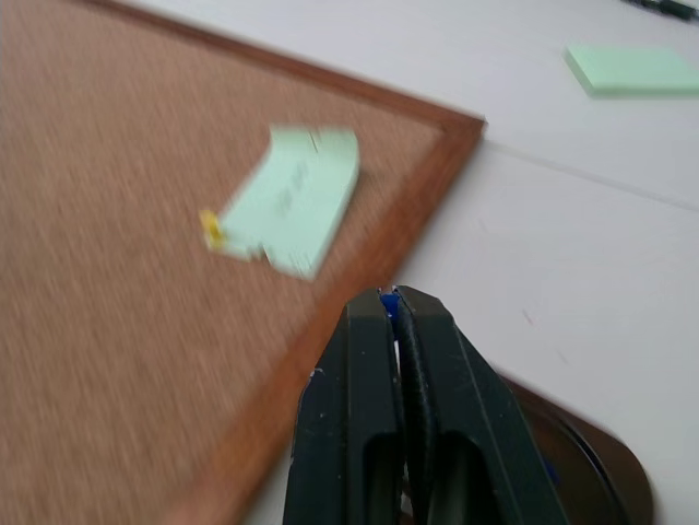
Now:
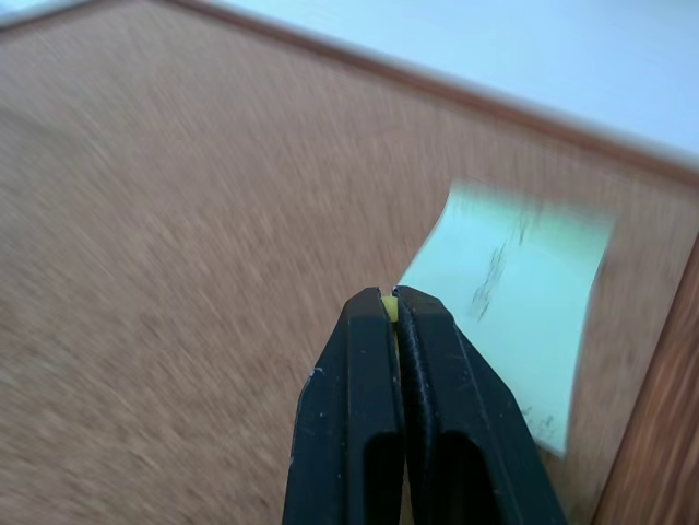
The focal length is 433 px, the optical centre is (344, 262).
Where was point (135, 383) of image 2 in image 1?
[52, 268]
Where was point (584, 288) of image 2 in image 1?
[349, 187]
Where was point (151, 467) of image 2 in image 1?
[66, 310]
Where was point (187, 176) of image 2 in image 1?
[79, 137]
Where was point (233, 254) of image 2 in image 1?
[116, 187]
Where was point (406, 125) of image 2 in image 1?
[249, 88]
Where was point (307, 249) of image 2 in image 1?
[169, 180]
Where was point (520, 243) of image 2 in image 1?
[313, 163]
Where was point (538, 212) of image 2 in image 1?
[331, 143]
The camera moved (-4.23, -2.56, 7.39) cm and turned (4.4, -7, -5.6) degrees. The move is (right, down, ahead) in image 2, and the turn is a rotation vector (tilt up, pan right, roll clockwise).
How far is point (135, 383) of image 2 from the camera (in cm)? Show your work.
Same point in image 1: (52, 268)
Lens distortion: small
Corrected for the turn = (52, 268) rotated by (-4.4, 7, 5.6) degrees = (122, 276)
Disparity in y = 276 - 383 = -107 px
Pixels from centre = 276 - 262 = 14 px
Depth = (focal length × move down - pixels from centre × move ahead) / disparity = (433 × (-2.56) - 14 × 7.39) / (-107) = (-1108.48 - 103.46) / (-107) = -1211.94 / (-107) = 11.3 cm
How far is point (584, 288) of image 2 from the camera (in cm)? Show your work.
Same point in image 1: (349, 187)
Lens distortion: small
Corrected for the turn = (349, 187) rotated by (-4.4, 7, 5.6) degrees = (408, 224)
Disparity in x = 408 - 584 = -176 px
Pixels from centre = 408 - 344 = 64 px
Depth = (focal length × move right - pixels from centre × move ahead) / disparity = (433 × (-4.23) - 64 × 7.39) / (-176) = (-1831.59 - 472.96) / (-176) = -2304.55 / (-176) = 13.1 cm
